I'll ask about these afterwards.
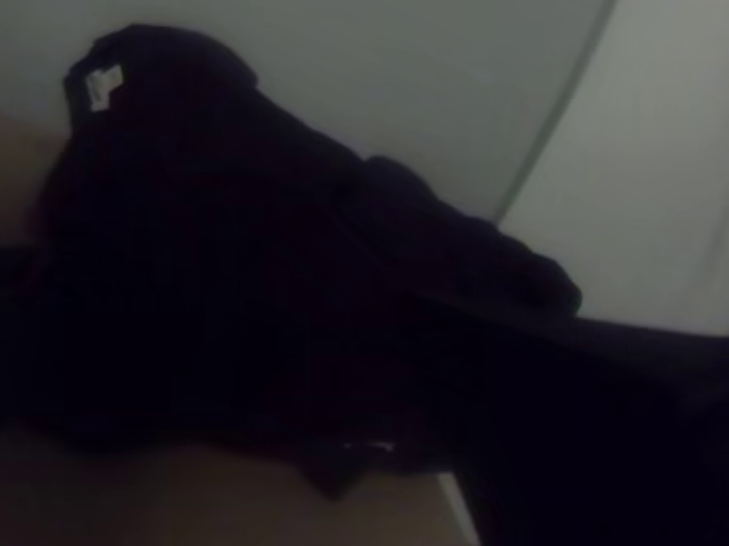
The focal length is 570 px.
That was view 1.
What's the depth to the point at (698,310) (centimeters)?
119.2 centimetres.
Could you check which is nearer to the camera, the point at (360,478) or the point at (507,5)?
The point at (360,478).
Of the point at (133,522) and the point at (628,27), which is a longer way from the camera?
The point at (628,27).
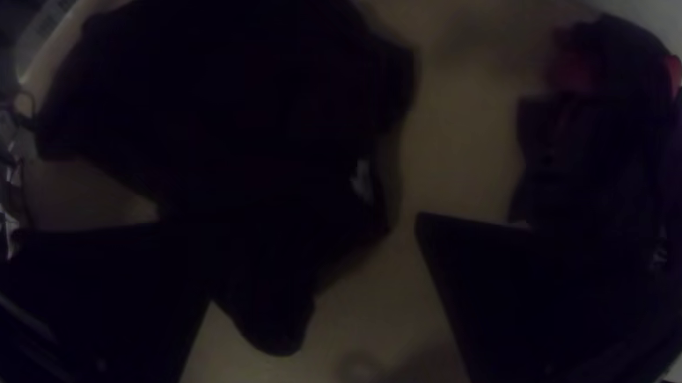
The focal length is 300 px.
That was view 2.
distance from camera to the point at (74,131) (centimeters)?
26.2 centimetres.
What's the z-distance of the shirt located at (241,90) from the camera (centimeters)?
22.4 centimetres.
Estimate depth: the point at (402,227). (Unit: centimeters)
25.8 centimetres.
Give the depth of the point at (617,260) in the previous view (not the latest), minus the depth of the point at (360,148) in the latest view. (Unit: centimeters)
78.7 centimetres.
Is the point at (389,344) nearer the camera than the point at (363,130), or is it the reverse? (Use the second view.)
The point at (363,130).
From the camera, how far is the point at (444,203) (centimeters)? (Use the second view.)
25.8 centimetres.
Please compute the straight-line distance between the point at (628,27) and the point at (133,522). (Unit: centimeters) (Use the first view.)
87.5 centimetres.
